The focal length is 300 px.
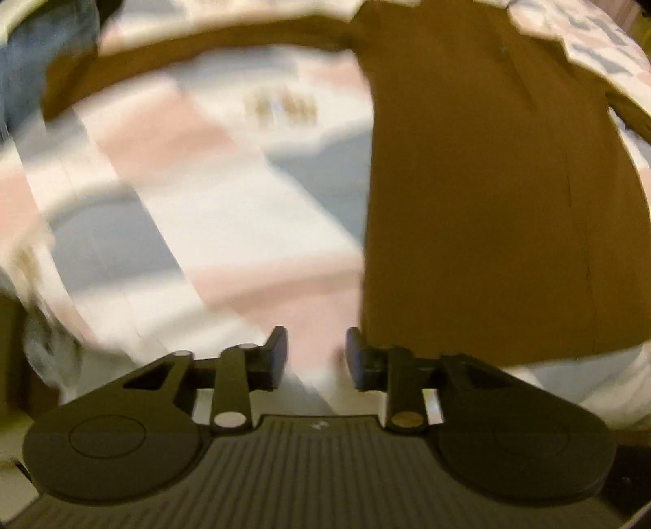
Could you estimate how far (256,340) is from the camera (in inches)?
8.34

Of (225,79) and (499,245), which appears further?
(225,79)

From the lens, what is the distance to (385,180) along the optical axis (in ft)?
0.808

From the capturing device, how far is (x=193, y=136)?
27.5 cm

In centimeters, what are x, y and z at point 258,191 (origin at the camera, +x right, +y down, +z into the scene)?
(-5.4, -5.9, 25.9)

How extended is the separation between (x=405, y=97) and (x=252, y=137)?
0.530 ft

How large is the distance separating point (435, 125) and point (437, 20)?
262 millimetres

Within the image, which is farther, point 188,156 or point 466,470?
point 188,156

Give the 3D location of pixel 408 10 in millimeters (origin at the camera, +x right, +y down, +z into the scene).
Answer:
(139, -391, 342)

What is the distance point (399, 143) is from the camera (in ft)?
0.836

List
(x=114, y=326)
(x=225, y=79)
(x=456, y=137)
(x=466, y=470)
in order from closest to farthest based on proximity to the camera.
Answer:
(x=466, y=470), (x=114, y=326), (x=456, y=137), (x=225, y=79)

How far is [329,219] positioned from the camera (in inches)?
9.76

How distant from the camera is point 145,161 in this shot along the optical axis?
268 millimetres

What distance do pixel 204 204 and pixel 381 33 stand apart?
1.066 feet

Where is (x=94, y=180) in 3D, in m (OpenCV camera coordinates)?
(-0.253, -0.088, 0.263)

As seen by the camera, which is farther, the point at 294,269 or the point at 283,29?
the point at 283,29

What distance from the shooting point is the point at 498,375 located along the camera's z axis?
0.244ft

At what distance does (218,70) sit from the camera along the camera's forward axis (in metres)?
0.301

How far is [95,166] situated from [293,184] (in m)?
0.243

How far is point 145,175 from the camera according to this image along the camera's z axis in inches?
10.36

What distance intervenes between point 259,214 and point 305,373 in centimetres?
13.4

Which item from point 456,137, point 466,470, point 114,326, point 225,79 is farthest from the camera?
point 225,79

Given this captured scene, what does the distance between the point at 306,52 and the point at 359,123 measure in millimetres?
144
